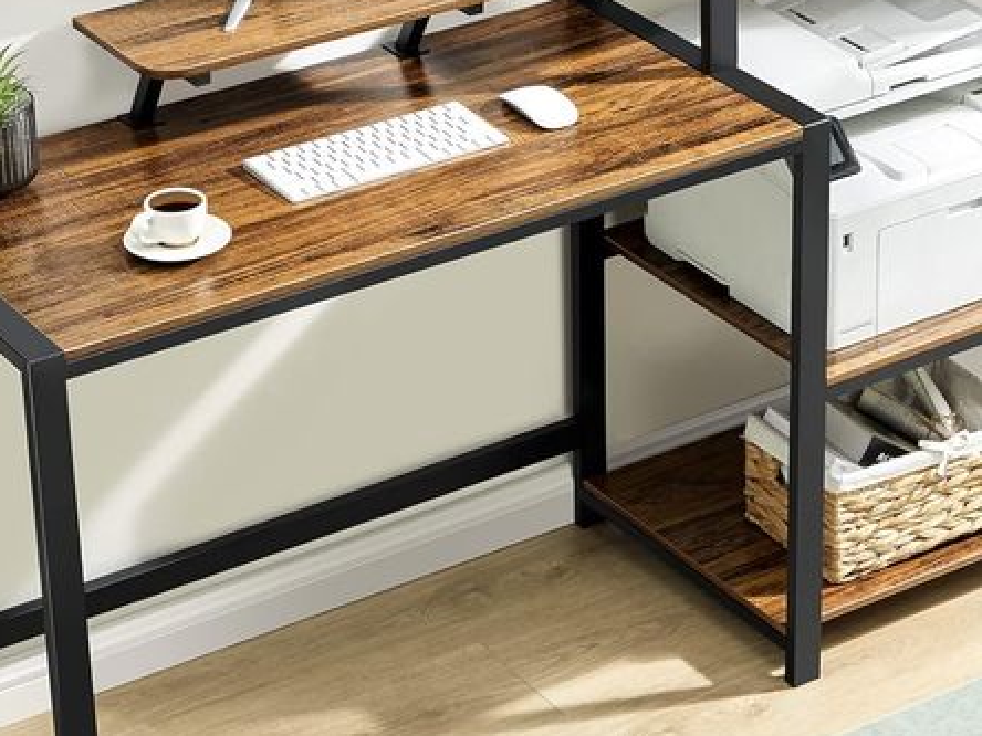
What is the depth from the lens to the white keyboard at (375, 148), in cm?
307.4
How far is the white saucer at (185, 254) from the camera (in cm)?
286.3
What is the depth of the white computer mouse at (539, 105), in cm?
315.6
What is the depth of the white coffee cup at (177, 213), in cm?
285.5
